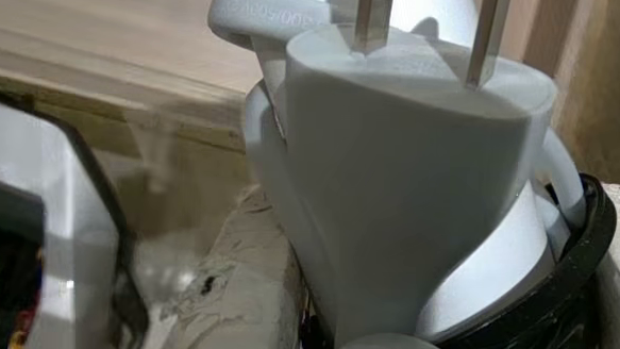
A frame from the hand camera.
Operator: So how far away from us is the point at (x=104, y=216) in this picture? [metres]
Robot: Depth: 0.886 m.
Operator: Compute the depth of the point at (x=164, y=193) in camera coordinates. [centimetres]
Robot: The depth is 111.9 cm.
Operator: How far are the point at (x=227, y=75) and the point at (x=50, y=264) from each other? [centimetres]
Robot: I'd say 31.7 cm.
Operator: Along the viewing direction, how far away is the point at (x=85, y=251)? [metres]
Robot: 0.879 m from the camera.
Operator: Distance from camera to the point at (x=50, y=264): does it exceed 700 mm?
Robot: Yes
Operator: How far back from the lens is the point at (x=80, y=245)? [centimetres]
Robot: Around 87.7 cm.
